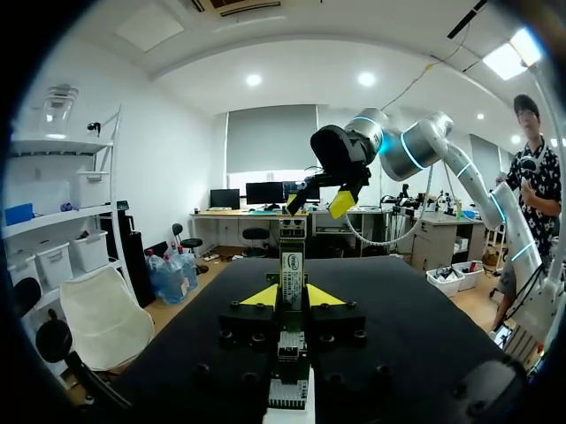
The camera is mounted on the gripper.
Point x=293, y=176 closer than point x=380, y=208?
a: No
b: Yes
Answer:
a
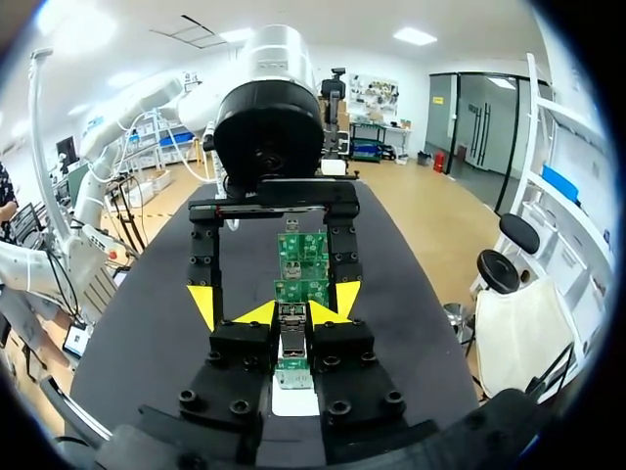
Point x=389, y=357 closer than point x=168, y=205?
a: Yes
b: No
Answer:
a
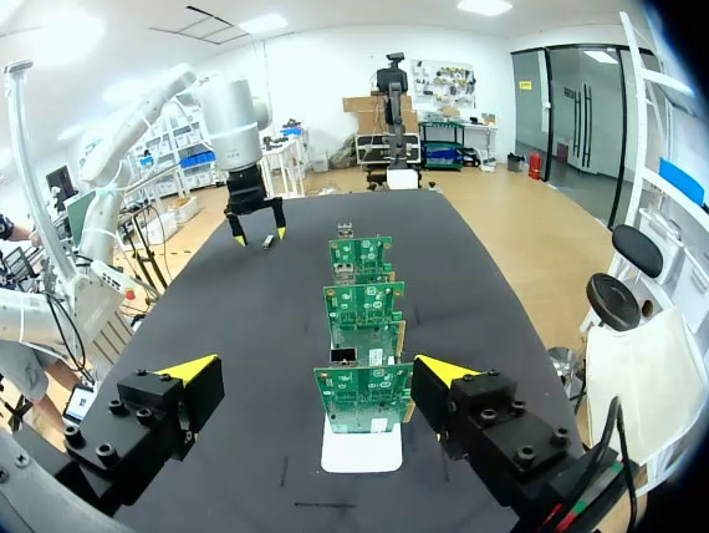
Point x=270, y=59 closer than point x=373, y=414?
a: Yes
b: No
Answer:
b
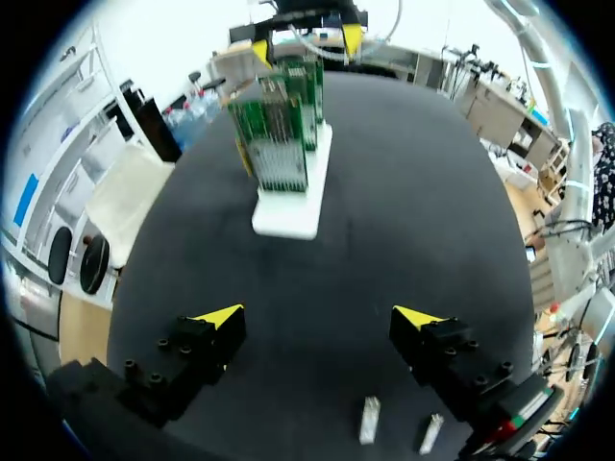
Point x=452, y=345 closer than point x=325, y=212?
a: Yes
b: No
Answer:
a
